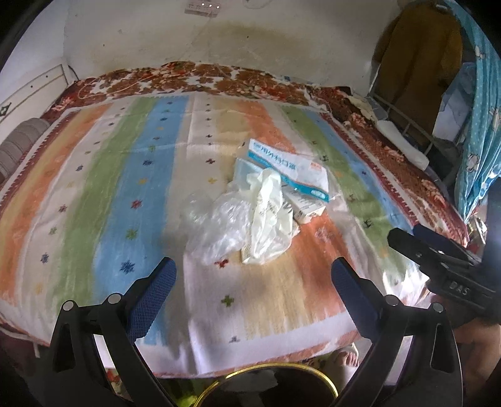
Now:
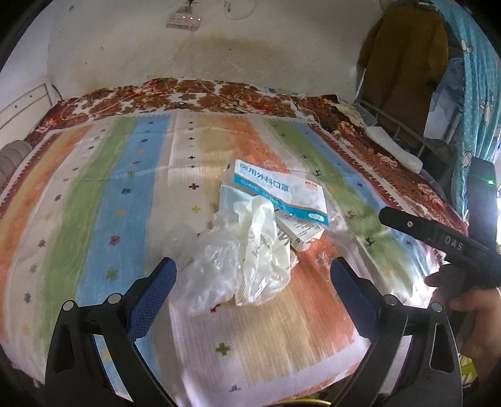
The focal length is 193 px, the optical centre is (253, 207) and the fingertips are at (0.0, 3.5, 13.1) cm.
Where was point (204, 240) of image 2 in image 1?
[220, 201]
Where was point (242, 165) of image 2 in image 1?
[255, 144]
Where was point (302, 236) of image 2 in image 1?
[304, 210]
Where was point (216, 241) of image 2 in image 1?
[231, 200]
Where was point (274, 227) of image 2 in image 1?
[280, 196]
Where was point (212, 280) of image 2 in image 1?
[226, 231]
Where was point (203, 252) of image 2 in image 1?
[220, 208]
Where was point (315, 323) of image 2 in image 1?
[311, 288]
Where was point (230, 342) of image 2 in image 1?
[234, 294]
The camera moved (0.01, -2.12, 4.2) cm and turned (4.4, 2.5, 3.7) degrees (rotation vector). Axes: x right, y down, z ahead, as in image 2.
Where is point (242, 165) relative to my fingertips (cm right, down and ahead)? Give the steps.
In image 1: (255, 144)
Lens distortion: small
Without the rotation = (255, 144) rotated by (-4.4, -2.5, -3.7) degrees = (243, 160)
Parallax in y = 160 - 165 = -5 px, too small to triangulate
Estimated depth ≈ 30.3 cm
Right of the camera = (x - centre x) * depth / focal length = (242 - 253) * 30.3 / 193 = -1.7 cm
Down from the camera = (y - centre y) * depth / focal length = (165 - 207) * 30.3 / 193 = -6.6 cm
Offset = (right, down, depth) - fingertips = (-1.7, -6.6, 30.3) - (0.0, 3.5, 13.1) = (-1.7, -10.1, 17.2) cm
Between the fingers? no
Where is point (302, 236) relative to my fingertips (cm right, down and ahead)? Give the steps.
In image 1: (304, 210)
Lens distortion: too large to triangulate
Estimated depth ≈ 29.4 cm
Right of the camera ≈ 7.6 cm
Down from the camera ≈ 4.6 cm
Offset = (right, down, depth) - fingertips = (7.6, 4.6, 29.4) - (0.0, 3.5, 13.1) = (7.6, 1.1, 16.3) cm
Between the fingers? no
